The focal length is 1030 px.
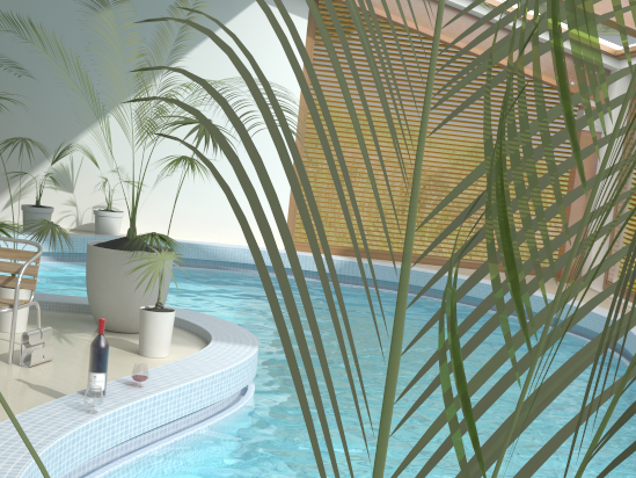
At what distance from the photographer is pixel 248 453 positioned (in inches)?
238

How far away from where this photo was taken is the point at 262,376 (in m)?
8.03

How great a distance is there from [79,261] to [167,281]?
5.76 m

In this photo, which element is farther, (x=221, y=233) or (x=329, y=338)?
(x=221, y=233)

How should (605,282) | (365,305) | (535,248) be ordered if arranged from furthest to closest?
(605,282), (365,305), (535,248)

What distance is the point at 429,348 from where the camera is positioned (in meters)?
9.94

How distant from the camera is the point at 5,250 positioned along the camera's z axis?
6928 millimetres

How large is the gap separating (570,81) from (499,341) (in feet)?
17.1

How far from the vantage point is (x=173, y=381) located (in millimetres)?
6204

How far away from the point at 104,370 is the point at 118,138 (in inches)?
365

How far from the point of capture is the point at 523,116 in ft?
1.55

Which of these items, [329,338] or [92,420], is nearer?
[92,420]

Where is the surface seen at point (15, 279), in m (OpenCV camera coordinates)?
(-2.00, 0.27, 6.89)

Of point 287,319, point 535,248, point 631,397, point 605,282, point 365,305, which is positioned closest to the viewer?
point 535,248

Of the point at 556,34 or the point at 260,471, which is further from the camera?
the point at 260,471

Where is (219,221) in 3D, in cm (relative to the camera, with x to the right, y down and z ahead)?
(-140, -25, 1472)

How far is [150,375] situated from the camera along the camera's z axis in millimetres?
6289

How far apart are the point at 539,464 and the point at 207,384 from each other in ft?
18.7

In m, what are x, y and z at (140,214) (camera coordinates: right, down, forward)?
(-2.50, -0.35, 14.66)

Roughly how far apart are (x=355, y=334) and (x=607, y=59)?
6296mm

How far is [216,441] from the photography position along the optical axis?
20.4 feet

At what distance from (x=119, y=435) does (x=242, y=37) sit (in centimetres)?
975

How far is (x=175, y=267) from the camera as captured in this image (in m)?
13.8
